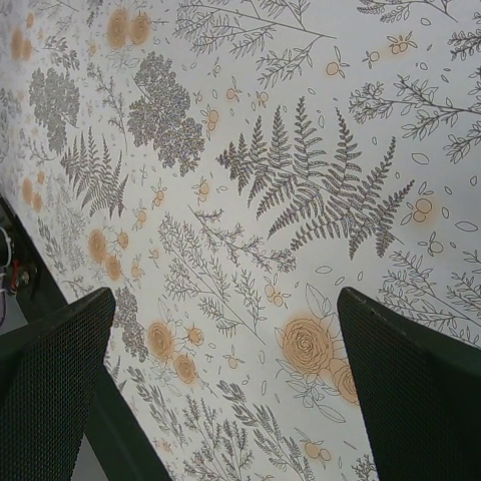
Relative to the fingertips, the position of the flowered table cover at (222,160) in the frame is higher.
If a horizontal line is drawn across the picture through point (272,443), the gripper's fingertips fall above it.
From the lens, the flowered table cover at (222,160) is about 32cm away.
